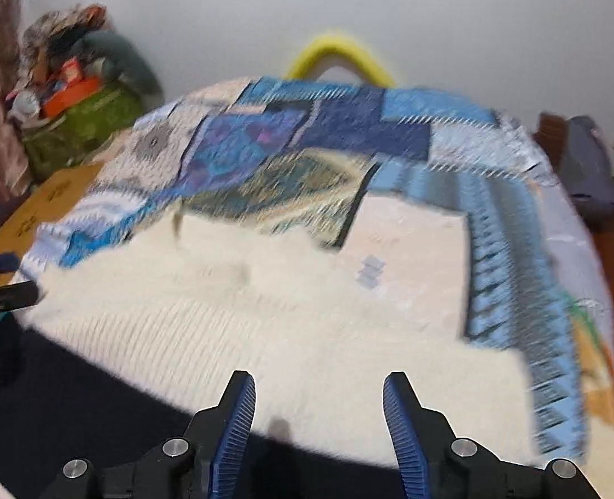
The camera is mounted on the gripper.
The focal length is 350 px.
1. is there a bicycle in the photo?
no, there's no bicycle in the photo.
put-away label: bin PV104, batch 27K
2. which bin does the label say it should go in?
it should go in bin PV104.
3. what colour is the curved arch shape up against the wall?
the arch shape is yellow.
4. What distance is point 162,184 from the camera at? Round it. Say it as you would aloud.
Fifty-seven centimetres.
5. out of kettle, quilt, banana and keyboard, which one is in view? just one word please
quilt
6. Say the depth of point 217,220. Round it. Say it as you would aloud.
Twenty-eight centimetres.
